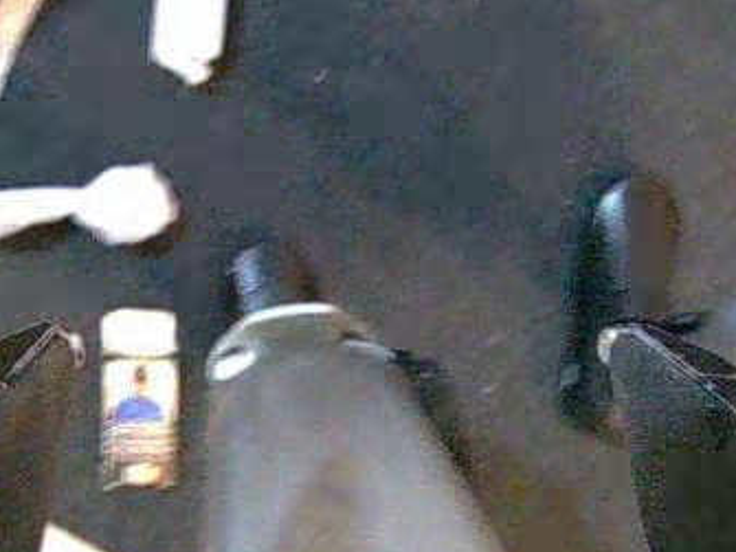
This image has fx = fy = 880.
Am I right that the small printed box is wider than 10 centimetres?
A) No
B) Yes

A

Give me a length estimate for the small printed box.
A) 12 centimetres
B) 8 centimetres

A

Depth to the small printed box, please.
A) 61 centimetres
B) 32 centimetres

A

